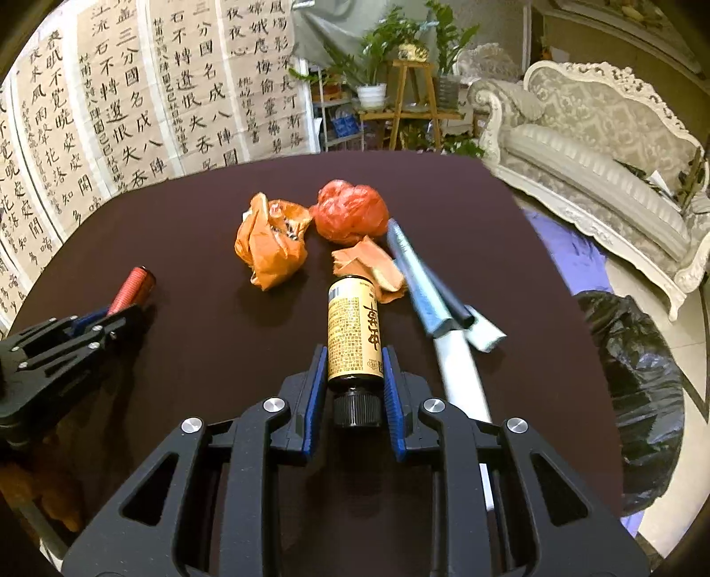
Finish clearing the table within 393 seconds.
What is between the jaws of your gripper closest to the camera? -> A small dark bottle with a yellow label and a black cap is between the jaws.
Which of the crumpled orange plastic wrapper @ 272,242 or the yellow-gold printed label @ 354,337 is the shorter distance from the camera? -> The yellow-gold printed label
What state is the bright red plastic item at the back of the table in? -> Crumpled into a ball
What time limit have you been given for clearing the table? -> 393 seconds
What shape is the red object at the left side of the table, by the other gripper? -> Cylindrical
